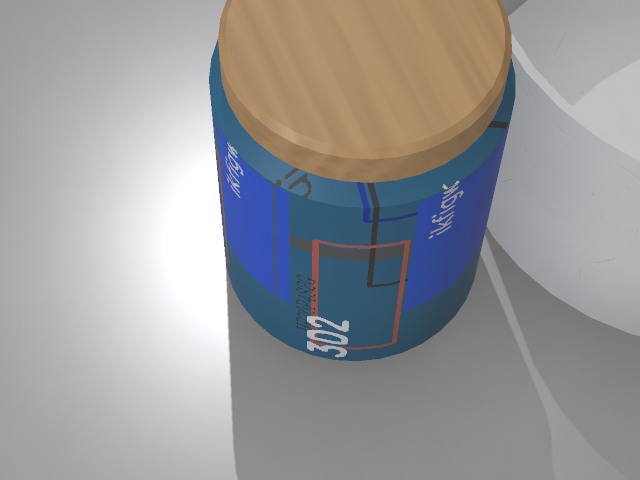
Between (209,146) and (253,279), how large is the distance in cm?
8.2

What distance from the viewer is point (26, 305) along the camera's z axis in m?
0.466

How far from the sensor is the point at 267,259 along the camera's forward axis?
413mm

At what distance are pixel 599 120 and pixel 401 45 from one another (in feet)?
0.499

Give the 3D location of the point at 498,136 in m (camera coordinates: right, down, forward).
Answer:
(0.048, -0.028, 0.380)

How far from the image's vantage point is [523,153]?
0.427 meters

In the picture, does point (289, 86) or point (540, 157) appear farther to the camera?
point (540, 157)

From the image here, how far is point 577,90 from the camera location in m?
0.508

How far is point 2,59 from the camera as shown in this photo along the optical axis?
0.516m

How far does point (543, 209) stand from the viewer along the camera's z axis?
43.7 centimetres

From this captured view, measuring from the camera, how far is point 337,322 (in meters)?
0.428

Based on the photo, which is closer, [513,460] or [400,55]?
[400,55]

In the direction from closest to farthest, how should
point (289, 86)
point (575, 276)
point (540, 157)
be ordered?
1. point (289, 86)
2. point (540, 157)
3. point (575, 276)

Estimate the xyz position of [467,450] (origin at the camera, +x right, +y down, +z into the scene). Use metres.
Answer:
(0.046, 0.066, 0.443)

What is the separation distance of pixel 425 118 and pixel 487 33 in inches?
1.28

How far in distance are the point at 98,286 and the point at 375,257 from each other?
118mm

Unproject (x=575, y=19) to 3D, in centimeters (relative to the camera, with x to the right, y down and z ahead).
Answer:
(9.5, -8.2, 52.4)

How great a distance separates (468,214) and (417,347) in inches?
3.01

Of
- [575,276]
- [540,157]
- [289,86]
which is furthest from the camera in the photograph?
[575,276]

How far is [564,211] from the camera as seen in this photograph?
1.406 ft

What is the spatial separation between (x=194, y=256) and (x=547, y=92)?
0.141 m

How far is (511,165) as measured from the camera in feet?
1.441
